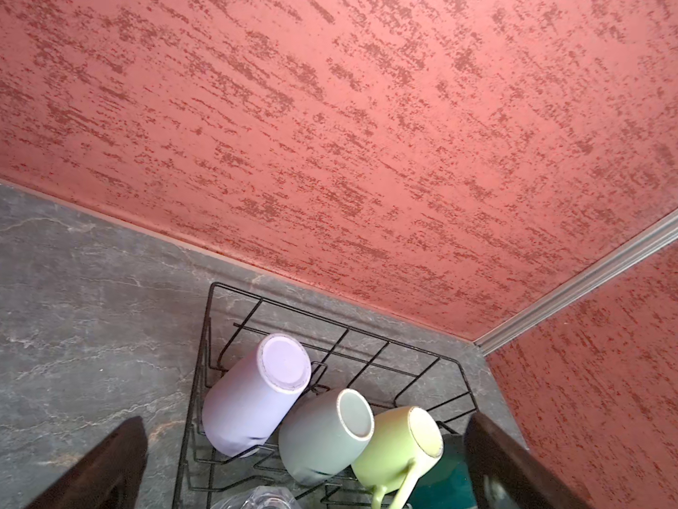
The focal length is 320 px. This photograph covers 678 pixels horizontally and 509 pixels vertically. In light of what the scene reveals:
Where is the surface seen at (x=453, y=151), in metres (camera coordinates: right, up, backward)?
(0.174, 0.150, -0.518)

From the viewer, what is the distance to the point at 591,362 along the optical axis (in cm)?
79.8

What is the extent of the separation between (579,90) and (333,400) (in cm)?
52.0

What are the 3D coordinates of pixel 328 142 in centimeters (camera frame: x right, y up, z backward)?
(-1.8, 15.2, -46.8)

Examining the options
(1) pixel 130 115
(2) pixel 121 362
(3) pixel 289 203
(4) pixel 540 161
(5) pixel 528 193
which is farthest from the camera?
(5) pixel 528 193

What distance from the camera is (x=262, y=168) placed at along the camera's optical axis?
1.567 feet

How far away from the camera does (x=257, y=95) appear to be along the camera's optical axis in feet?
1.328

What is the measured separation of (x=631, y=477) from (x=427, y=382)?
41.3cm

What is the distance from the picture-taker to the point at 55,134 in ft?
1.277

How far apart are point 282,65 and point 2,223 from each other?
1.306ft

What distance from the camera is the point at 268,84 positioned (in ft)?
1.309

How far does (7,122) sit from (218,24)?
11.95 inches

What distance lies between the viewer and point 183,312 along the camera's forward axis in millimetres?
446

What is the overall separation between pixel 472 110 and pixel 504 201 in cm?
20.5

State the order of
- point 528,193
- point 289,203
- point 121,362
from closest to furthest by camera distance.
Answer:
point 121,362, point 289,203, point 528,193

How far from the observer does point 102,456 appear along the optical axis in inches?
2.81

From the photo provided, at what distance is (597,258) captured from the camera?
2.652ft

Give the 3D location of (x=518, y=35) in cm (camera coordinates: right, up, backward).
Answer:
(21.9, 25.3, -41.9)

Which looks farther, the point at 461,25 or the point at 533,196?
the point at 533,196

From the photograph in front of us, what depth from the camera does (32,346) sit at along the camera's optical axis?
1.021 feet

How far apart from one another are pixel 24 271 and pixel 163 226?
198 mm

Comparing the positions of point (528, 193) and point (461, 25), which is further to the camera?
point (528, 193)

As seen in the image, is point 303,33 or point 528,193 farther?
point 528,193
